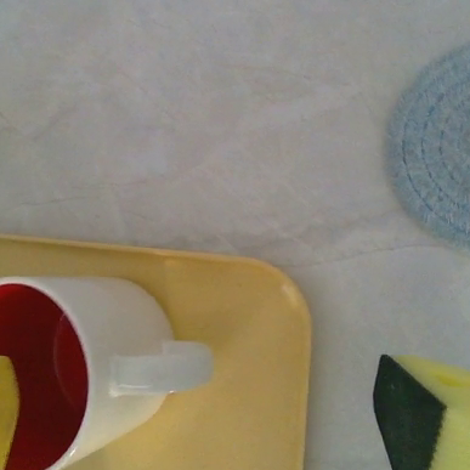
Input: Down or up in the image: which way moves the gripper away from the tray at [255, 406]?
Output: Up.
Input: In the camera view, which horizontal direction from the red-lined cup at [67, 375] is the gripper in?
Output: Right.
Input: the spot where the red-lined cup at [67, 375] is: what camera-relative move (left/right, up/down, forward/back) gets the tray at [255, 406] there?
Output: Left by 103 millimeters, up by 1 millimeter, forward by 38 millimeters.
